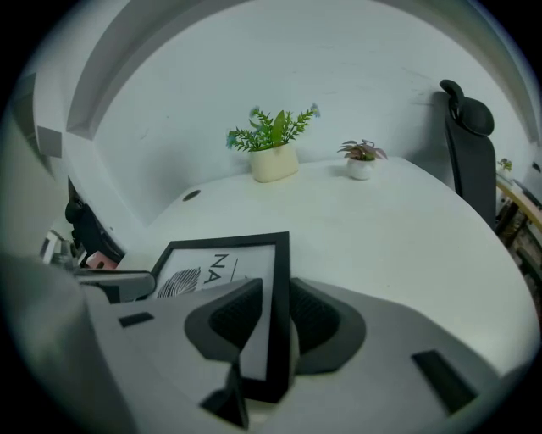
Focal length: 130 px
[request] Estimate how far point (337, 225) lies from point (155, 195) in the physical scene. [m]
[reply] 0.806 m
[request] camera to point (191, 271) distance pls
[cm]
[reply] 13.7 cm
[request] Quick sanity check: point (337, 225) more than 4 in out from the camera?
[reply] Yes
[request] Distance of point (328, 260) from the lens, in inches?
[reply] 5.0 in
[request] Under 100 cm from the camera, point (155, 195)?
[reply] Yes
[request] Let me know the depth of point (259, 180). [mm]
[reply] 326 mm
